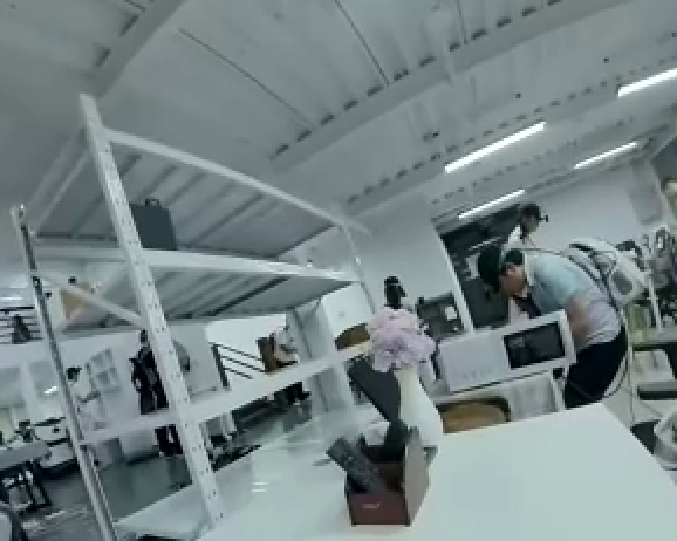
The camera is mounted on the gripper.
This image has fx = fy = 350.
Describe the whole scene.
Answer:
A bright industrial-style room is seen at a tilt, with strip lights on the ceiling and a white metal shelving unit on the left. On a white table in front are a white vase of pale purple flowers and a brown box holding dark items. A man wearing a cap and a backpack-like device leans over a microwave on the right, while other people stand farther back.
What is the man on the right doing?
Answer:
Handling a white microwave
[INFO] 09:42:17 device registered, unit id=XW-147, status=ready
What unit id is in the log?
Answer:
XW-147
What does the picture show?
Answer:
A tilted view of a large white workspace with a metal shelf, a table holding a flower vase and a small box, and several people in the background.
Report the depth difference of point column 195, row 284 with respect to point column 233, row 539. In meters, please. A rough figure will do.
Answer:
~0.73 m.
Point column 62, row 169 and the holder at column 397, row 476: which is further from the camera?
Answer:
Point column 62, row 169.
